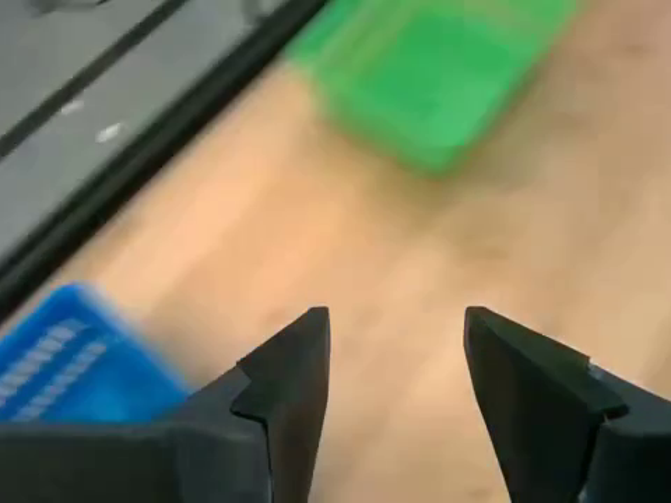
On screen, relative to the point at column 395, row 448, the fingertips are higher.
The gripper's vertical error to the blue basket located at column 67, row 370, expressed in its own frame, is 8 cm down.
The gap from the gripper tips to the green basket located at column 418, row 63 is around 26 cm.
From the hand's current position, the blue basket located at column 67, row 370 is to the left.
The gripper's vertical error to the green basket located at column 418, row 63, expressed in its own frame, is 7 cm up.
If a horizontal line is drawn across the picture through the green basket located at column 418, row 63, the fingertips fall below it.
